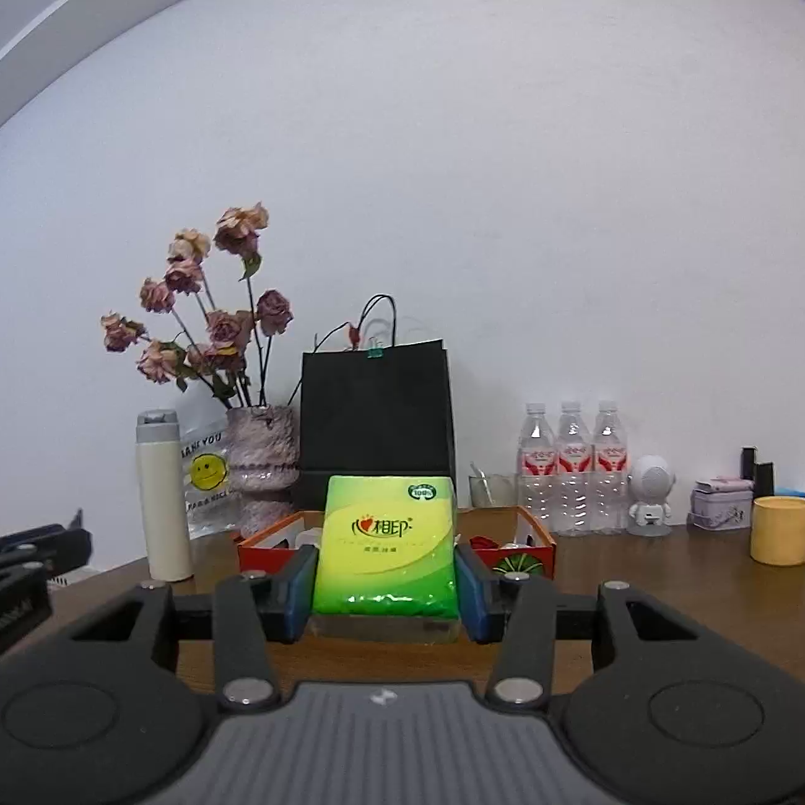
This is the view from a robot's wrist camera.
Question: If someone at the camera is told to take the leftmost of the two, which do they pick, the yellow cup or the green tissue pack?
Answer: the green tissue pack

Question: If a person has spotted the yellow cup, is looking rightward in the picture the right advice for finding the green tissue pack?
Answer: no

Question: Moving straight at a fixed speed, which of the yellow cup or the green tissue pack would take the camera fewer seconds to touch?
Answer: the green tissue pack

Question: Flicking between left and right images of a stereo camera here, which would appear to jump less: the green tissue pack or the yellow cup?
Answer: the yellow cup

